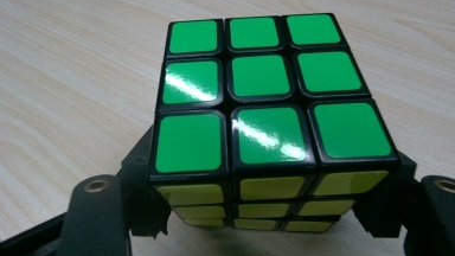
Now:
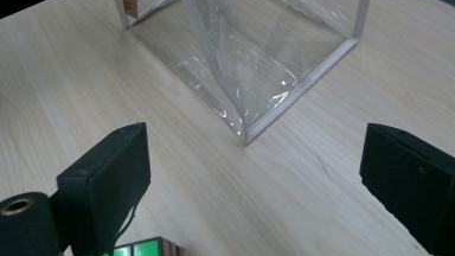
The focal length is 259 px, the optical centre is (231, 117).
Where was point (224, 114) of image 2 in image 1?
out of view
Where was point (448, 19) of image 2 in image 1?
out of view
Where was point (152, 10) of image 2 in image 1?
out of view
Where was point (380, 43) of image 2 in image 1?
out of view
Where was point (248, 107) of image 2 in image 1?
out of view
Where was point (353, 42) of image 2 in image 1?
out of view
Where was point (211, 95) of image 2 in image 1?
out of view
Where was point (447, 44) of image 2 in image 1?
out of view
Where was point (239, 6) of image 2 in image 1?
out of view
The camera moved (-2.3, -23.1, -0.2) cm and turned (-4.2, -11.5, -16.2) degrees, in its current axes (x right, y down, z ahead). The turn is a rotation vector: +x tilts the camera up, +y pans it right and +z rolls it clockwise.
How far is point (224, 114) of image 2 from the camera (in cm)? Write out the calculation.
Same point in image 1: out of view, so can't triangulate
Estimated depth ≈ 27.4 cm
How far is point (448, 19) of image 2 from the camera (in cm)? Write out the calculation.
Same point in image 1: out of view, so can't triangulate
Estimated depth ≈ 33.2 cm
